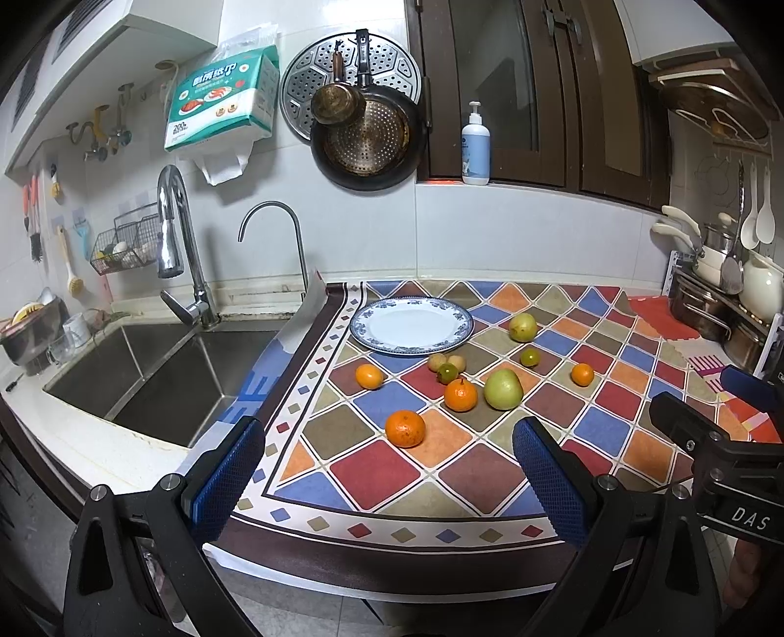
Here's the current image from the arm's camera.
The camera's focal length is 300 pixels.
Width of the round orange located at x=404, y=428 please. I need it in cm. Just the number. 4.2
Estimate the true distance between the blue-rimmed plate located at x=404, y=326 and the tissue pack located at x=224, y=105. I need it in cm. Just the number. 56.1
From this vantage point, how far off is the blue-rimmed plate located at x=404, y=326 (cm)? Just the number. 54.4
